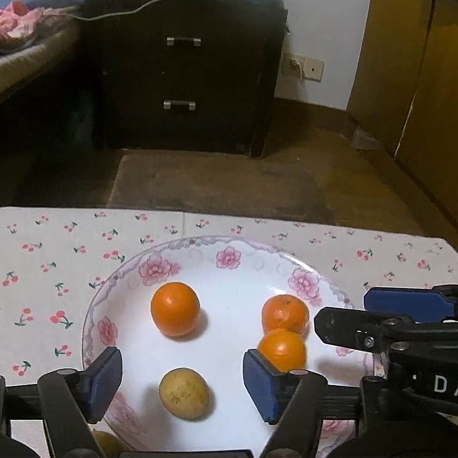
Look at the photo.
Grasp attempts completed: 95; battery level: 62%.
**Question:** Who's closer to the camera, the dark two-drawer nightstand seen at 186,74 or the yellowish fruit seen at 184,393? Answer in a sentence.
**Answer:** Of the dark two-drawer nightstand seen at 186,74 and the yellowish fruit seen at 184,393, nearest the camera position is the yellowish fruit.

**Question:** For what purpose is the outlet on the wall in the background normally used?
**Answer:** Supplying electrical power

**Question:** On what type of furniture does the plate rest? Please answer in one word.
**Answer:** Table

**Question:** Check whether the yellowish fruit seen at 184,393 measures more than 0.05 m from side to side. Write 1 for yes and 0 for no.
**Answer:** 0

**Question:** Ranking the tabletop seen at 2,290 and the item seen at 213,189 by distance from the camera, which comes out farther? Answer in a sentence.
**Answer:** Comparing the tabletop seen at 2,290 with the item seen at 213,189, the object at greater depth is the item seen at 213,189.

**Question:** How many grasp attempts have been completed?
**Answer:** A total of 95 grasp attempts have been completed.

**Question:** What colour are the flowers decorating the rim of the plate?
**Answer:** Pink

